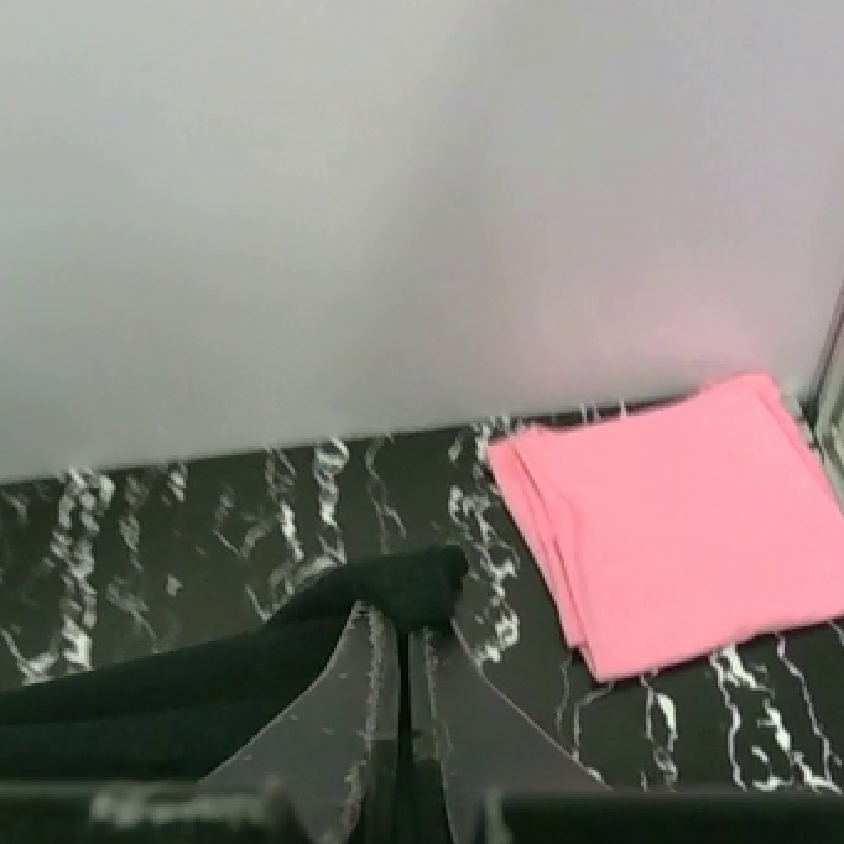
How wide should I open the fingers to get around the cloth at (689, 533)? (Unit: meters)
0.225 m
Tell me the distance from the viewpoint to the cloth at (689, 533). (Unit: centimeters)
72.3 cm
